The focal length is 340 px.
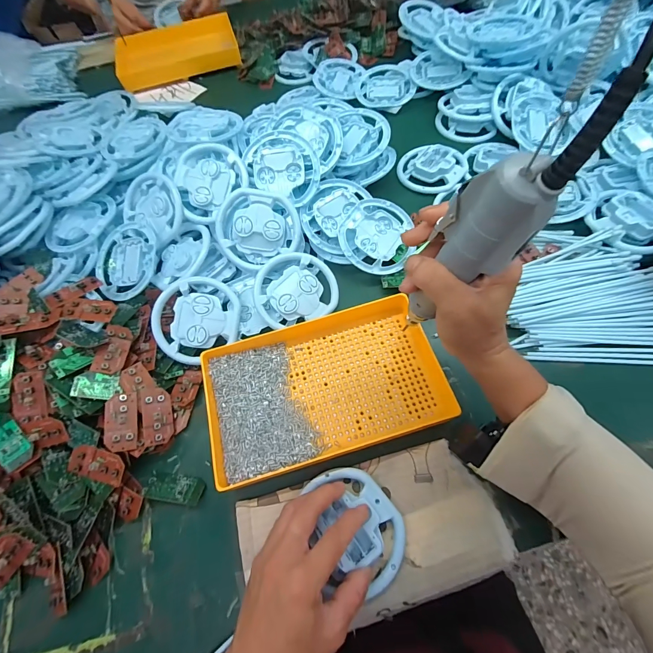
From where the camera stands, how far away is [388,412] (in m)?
0.358

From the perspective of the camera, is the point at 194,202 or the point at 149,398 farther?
the point at 194,202

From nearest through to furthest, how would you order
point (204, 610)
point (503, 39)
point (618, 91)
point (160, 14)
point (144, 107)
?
point (618, 91), point (204, 610), point (503, 39), point (144, 107), point (160, 14)

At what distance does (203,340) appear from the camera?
1.314 feet

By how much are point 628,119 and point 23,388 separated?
85.4 centimetres

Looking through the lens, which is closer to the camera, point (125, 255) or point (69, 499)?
point (69, 499)

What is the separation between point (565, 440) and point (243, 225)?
39.2cm

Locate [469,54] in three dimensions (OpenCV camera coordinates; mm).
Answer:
(239, -454, 559)

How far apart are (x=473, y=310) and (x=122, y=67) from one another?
2.853 feet

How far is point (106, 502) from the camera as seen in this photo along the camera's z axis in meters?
0.334

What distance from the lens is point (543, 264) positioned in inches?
16.79

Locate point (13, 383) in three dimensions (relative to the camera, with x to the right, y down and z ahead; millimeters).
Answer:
(-321, 58, 343)

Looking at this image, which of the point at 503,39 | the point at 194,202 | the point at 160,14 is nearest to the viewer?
the point at 194,202

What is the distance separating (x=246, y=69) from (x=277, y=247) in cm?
50.8

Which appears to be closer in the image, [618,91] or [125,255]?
[618,91]

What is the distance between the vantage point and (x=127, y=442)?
347 millimetres

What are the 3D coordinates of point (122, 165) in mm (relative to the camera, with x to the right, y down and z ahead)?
(-311, -246, 512)

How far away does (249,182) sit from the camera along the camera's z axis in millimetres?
445

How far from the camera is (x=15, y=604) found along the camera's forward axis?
0.319m

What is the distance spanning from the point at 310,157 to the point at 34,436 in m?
0.444

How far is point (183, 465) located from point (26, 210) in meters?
0.421

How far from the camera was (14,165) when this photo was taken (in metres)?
0.489

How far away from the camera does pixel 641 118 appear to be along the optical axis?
487 mm
